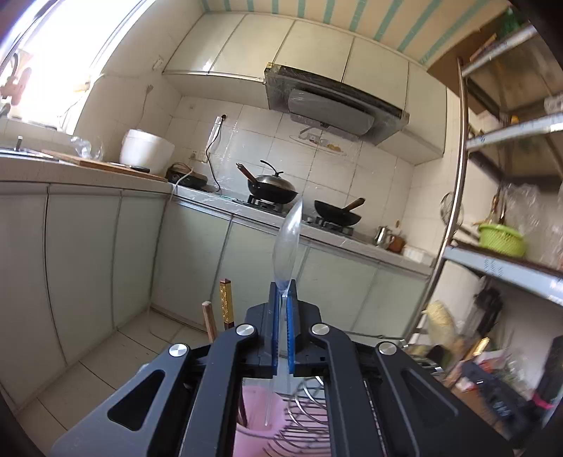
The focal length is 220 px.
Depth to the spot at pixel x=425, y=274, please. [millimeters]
1029 millimeters
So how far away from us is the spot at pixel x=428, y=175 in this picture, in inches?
50.8 inches
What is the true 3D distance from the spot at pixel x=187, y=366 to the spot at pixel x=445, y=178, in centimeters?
154.2 centimeters
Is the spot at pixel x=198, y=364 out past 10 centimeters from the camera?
No
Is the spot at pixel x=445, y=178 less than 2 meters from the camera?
Yes
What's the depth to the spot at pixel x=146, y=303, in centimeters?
102.9 centimeters
